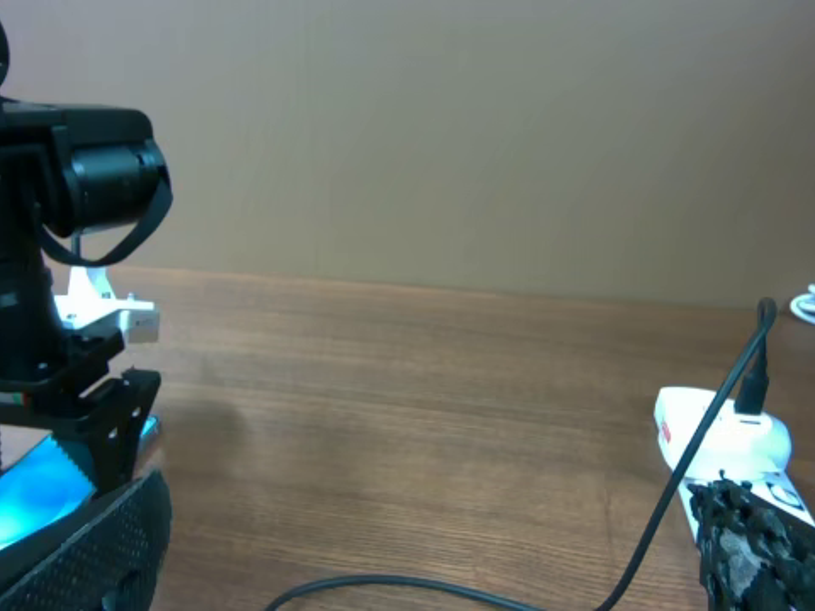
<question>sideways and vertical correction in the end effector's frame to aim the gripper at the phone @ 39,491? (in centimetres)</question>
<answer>Move the gripper 23.9 centimetres to the left and 16.7 centimetres down.</answer>
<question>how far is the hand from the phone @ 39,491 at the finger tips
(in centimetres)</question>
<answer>Looks like 34.1 centimetres.</answer>
